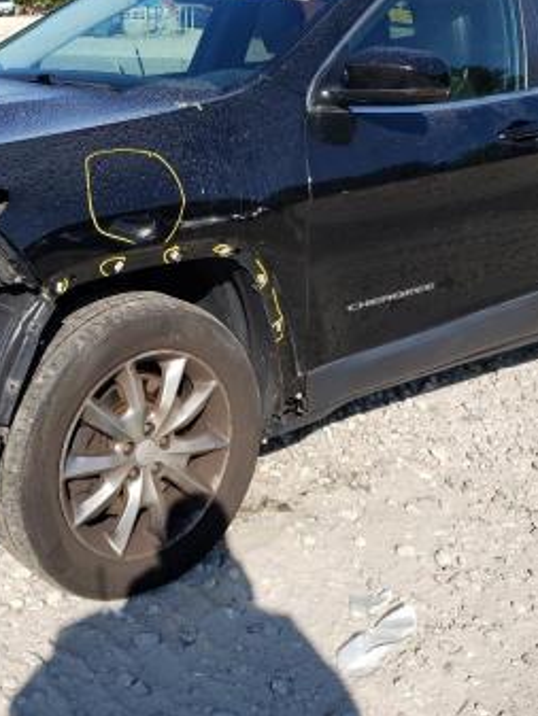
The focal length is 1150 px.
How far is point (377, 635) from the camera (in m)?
3.295
